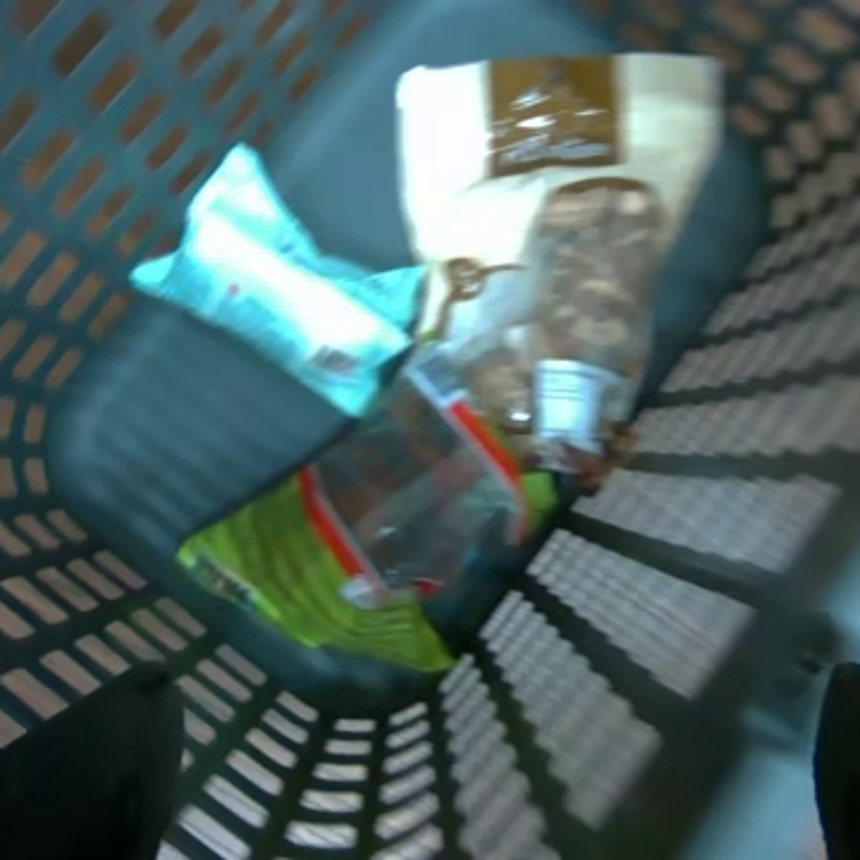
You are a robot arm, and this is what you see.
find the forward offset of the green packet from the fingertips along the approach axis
About 21.7 cm.
